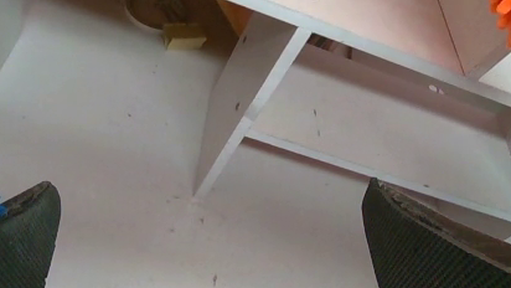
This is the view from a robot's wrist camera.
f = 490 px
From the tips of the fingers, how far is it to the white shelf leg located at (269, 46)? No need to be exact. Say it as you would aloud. Two hundred sixty-four millimetres
